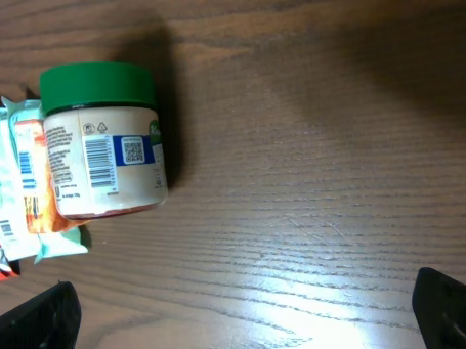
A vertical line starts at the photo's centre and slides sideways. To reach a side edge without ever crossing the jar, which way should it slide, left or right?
Right
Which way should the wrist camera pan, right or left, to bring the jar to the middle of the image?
Left
